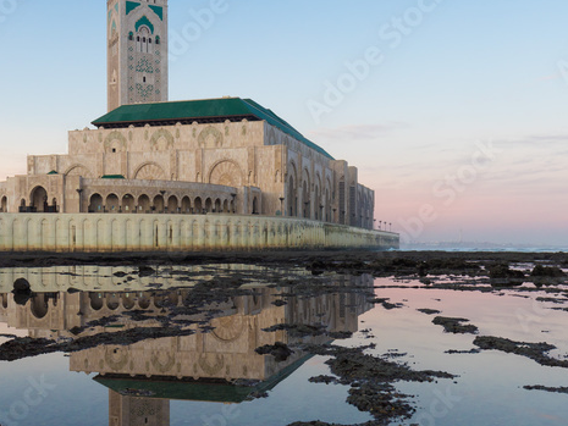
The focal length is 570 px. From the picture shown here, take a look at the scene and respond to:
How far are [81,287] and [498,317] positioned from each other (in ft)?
43.9

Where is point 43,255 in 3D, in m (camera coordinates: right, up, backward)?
(-18.34, -3.40, -43.56)

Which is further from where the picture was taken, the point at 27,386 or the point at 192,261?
the point at 192,261

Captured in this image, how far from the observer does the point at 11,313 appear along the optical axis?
43.1ft

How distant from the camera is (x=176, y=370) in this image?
751cm

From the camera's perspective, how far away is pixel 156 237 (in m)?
48.7

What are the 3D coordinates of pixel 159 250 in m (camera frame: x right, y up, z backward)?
(-10.53, -3.36, -48.19)

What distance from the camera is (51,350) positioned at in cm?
873

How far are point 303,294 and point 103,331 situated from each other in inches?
310

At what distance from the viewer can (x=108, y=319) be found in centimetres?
1188

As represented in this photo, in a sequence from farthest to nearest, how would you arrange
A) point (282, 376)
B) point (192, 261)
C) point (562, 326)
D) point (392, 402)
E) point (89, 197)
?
point (89, 197) → point (192, 261) → point (562, 326) → point (282, 376) → point (392, 402)

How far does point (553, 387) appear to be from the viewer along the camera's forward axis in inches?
271

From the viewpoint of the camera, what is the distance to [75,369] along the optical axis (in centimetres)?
753

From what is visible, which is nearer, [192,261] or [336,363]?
[336,363]

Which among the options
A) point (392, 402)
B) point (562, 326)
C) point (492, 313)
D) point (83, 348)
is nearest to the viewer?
point (392, 402)

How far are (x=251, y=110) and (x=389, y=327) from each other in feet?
227

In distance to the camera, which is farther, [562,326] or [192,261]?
[192,261]

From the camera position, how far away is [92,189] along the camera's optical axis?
203 ft

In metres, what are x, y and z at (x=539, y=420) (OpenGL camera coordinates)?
(2.59, -2.12, -5.59)

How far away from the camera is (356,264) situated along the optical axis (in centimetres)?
3716

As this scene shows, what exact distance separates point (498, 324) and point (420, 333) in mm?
2454

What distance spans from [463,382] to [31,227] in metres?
46.6

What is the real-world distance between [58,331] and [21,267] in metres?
23.2
